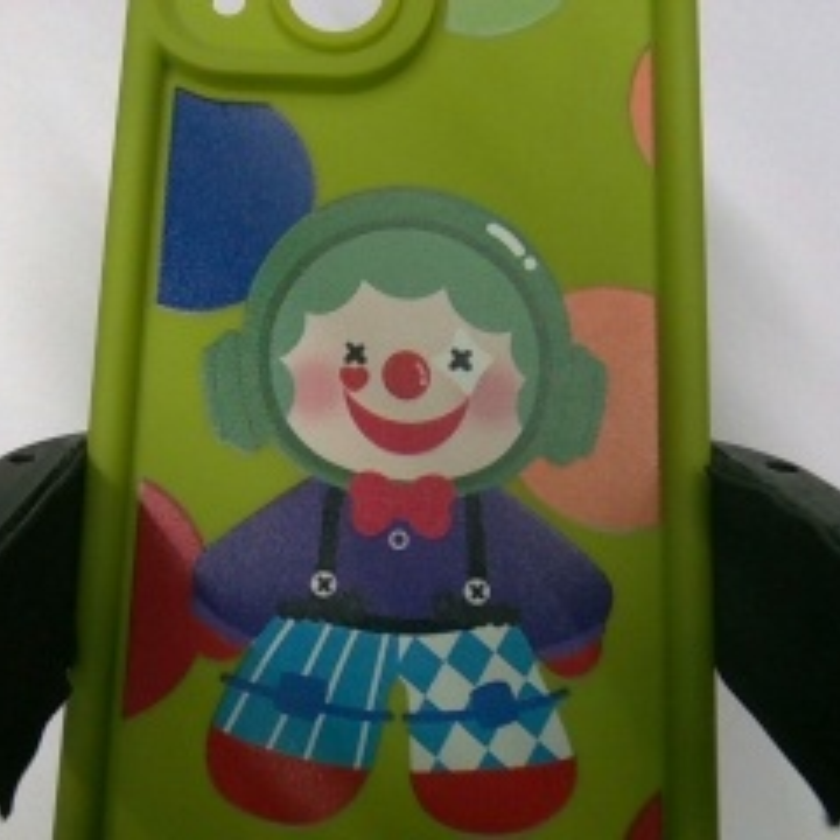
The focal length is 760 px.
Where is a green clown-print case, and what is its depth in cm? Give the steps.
Position in the image: (397, 582)
Edges: (92, 420), (705, 420)
Size in the image = 705 - 92 = 613 px
Physical size ≈ 6.6 cm
Depth = focal length * physical size / size in the image = 760 * 6.6 / 613 = 8.2 cm
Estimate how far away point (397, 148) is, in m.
0.086
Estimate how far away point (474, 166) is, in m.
0.086
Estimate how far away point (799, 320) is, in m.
0.161
